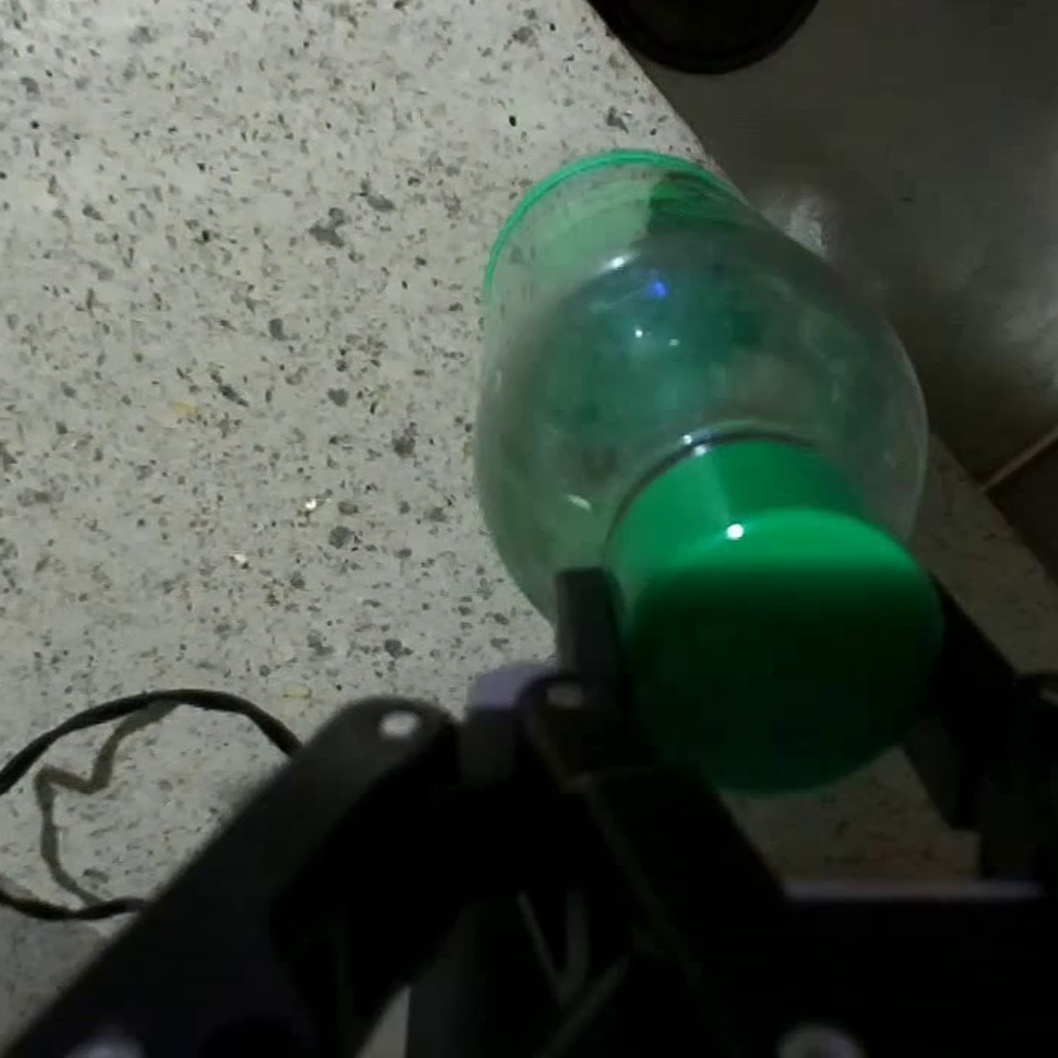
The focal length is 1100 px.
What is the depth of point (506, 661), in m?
0.458
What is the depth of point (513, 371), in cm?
19.8
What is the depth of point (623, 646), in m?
0.141
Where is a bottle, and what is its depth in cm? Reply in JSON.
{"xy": [683, 338], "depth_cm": 17.9}
